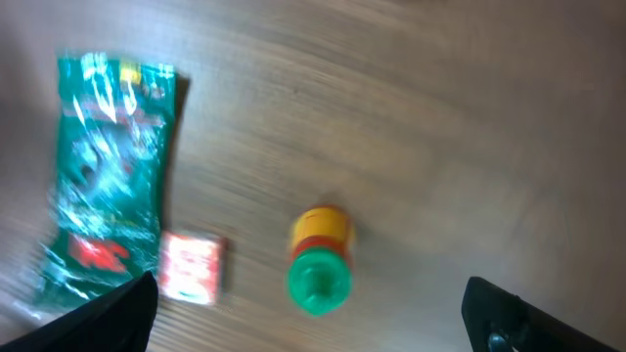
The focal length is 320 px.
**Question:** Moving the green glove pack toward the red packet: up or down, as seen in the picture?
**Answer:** down

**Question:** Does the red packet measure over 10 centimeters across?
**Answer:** No.

